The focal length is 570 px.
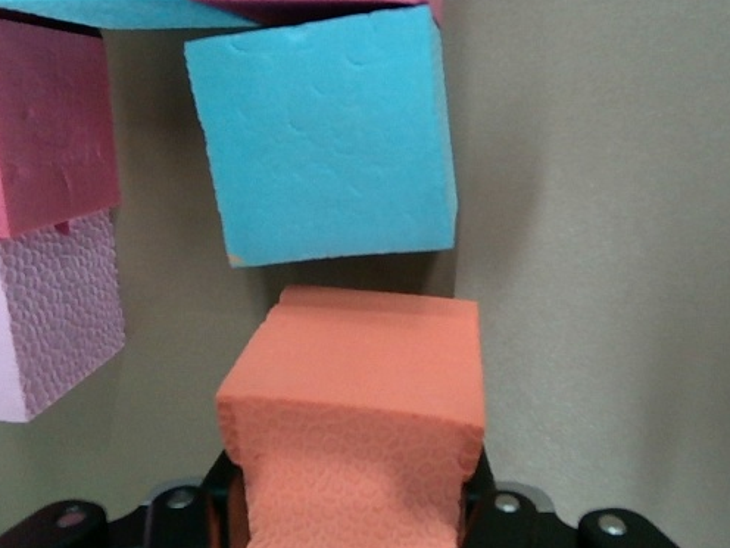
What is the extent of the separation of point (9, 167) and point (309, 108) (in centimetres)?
9.0

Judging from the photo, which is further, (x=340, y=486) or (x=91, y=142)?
(x=91, y=142)

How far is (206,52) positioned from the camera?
14.0 cm

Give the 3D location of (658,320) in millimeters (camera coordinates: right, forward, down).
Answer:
(104, 197, 16)

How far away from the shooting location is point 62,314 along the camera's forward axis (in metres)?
0.199

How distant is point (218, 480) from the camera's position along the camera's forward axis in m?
0.130

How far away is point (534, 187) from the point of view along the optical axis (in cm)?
19.1

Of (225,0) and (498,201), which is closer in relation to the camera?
(225,0)

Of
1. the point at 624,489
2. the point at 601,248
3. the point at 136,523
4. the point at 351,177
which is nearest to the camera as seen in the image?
the point at 136,523

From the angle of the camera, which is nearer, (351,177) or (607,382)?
(351,177)

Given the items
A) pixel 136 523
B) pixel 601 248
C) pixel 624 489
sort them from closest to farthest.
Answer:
1. pixel 136 523
2. pixel 601 248
3. pixel 624 489

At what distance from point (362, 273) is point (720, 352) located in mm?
131

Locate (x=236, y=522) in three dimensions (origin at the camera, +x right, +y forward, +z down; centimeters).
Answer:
(-2.9, 13.2, 5.6)

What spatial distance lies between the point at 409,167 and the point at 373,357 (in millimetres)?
50

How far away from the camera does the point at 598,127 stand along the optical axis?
18.1 centimetres

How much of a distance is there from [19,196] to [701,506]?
0.260 meters

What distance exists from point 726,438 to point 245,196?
19.2 cm

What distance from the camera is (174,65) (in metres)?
0.200

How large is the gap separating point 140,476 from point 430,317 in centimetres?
16.3

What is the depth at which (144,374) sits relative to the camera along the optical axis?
240 millimetres

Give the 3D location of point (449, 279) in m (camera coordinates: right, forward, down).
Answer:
(0.031, 0.205, 0.002)

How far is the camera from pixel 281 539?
0.146m

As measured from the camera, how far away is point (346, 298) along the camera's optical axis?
182 millimetres
